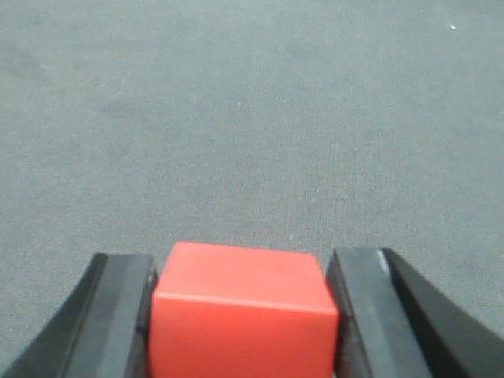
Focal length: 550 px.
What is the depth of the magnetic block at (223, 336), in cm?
9.5
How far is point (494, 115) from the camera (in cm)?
60.2
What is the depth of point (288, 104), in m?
0.60
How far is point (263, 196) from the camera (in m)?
0.49
